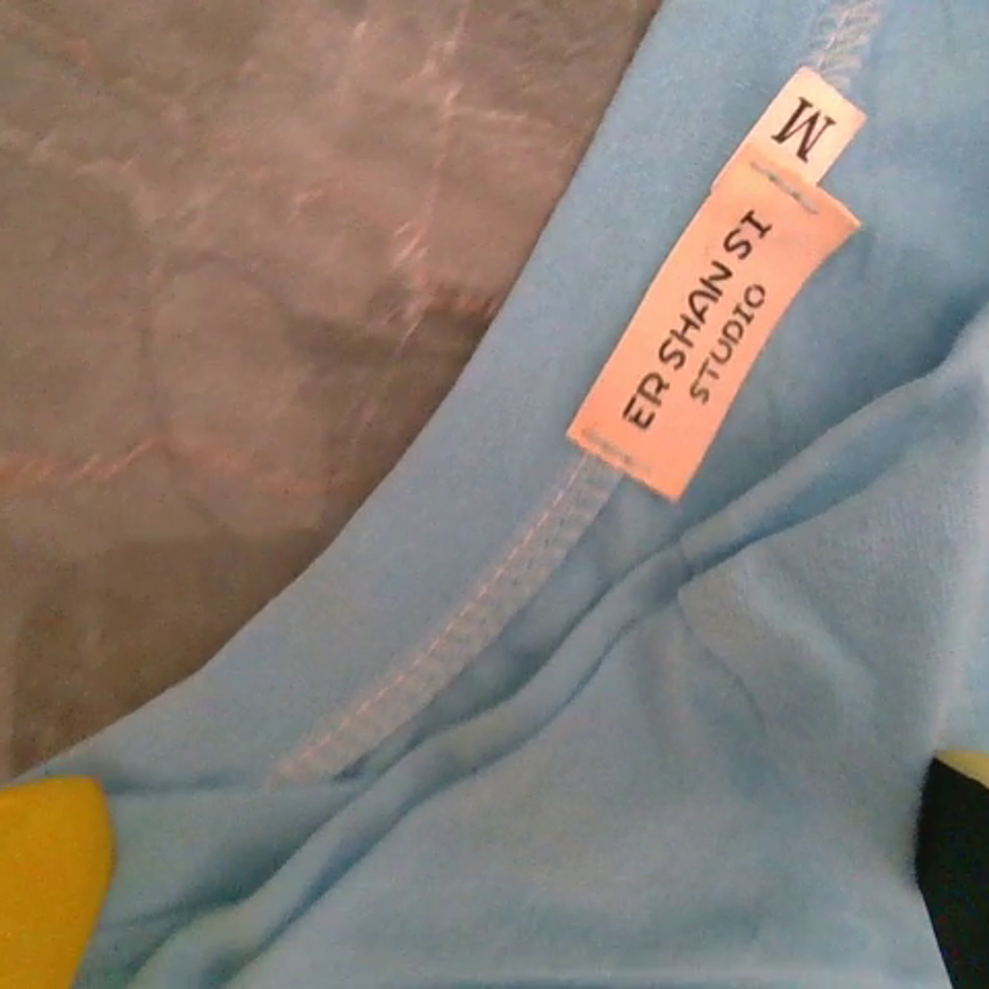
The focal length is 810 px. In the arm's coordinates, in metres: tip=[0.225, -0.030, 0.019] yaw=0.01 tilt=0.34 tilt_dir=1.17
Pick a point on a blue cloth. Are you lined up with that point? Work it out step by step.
Blue cloth: pixel (567, 730)
Where the gripper would land: (499, 775)
Gap right in the picture ≈ 0.008 m
Gap up in the picture ≈ 0.005 m
Picture right, in the arm's axes = (cos(yaw), sin(yaw)) = (cos(0.01), sin(0.01)) = (1.000, 0.010)
Picture up, in the arm's axes = (-sin(yaw), cos(yaw)) = (-0.010, 1.000)
Move = gap right × picture right + gap up × picture up = 0.008 × (1.000, 0.010) + 0.005 × (-0.010, 1.000) = (0.008, 0.005) m
Goal = tip + move = (0.225, -0.030) + (0.008, 0.005) = (0.233, -0.025) m
Length of the move = √(0.008² + 0.005²) = 0.009 m
Lined up (within 0.02 m)? 0.009 < 0.02, so yes
